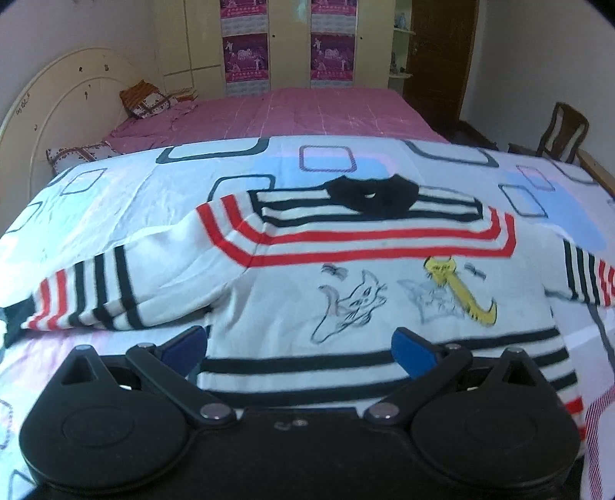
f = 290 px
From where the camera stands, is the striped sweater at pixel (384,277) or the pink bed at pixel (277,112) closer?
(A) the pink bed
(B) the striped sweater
(B)

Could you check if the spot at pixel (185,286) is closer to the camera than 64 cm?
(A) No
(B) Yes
(B)

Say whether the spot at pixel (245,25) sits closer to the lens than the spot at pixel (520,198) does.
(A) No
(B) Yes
(A)

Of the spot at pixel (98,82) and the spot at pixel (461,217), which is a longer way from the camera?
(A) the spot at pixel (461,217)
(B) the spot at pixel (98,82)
(B)

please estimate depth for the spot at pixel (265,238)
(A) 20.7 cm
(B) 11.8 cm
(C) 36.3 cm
(C)

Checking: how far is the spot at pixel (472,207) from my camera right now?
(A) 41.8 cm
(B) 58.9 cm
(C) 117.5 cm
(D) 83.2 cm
(A)

